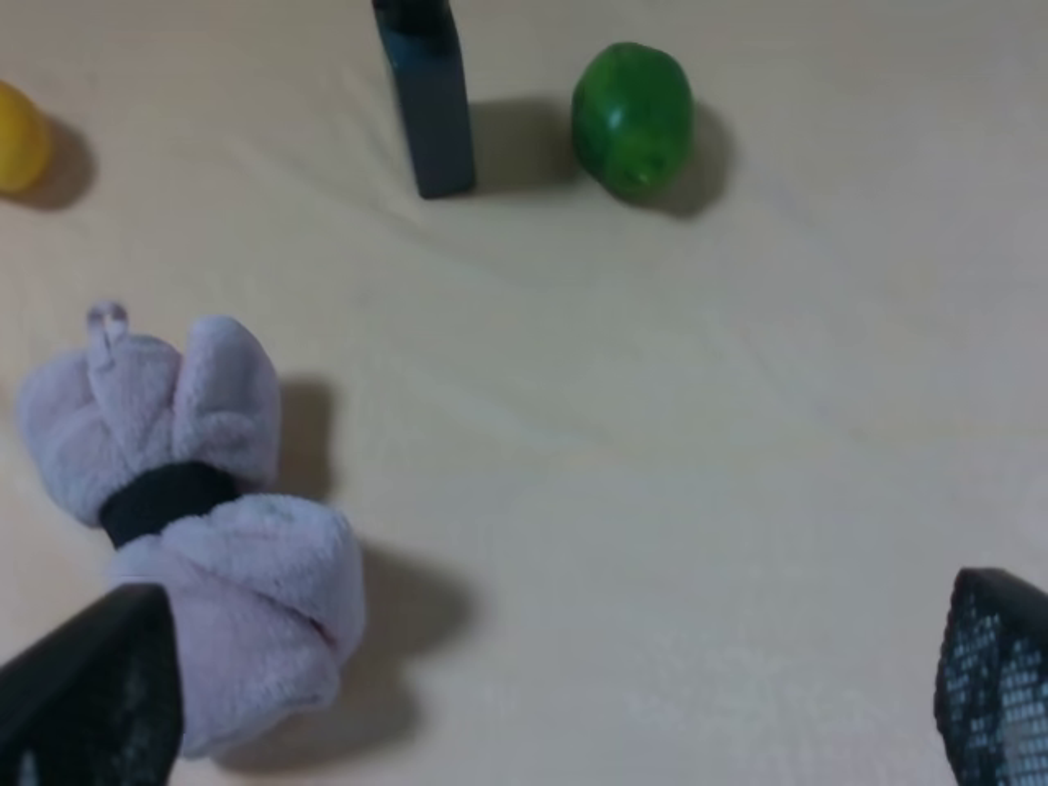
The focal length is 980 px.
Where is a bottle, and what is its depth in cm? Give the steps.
Location: (423, 90)
Opposite edges: (396, 102), (464, 86)
Span in the image = √((464 - 396)² + (102 - 86)²) = 70 px
Actual span ≈ 3.4 cm
Depth = focal length × actual span / span in the image = 980 × 3.4 / 70 = 47.6 cm
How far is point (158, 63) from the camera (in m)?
0.589
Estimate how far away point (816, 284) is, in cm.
50.8
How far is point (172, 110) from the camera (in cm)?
57.3
